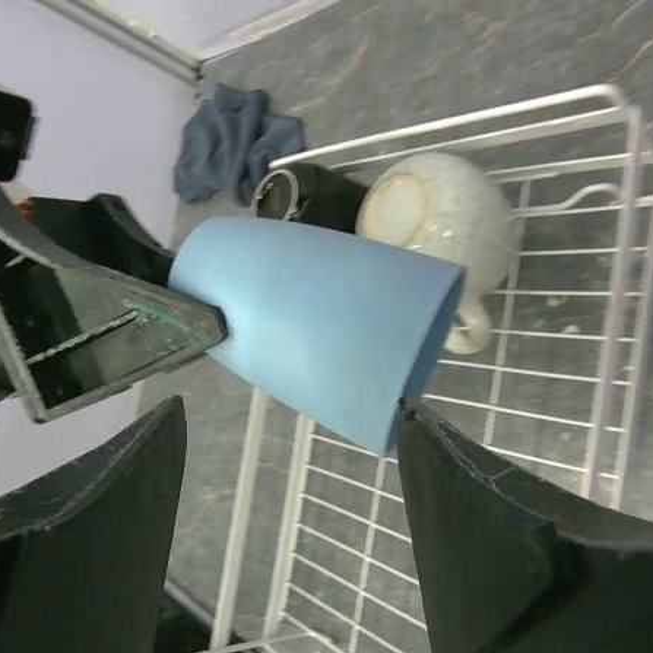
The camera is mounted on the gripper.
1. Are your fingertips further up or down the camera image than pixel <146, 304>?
Down
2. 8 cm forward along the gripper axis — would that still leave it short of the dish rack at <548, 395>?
Yes
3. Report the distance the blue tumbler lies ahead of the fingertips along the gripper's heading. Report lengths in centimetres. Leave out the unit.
4.7
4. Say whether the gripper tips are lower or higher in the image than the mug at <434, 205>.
Lower
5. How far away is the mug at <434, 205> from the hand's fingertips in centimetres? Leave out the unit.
22.7
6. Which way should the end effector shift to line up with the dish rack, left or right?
right
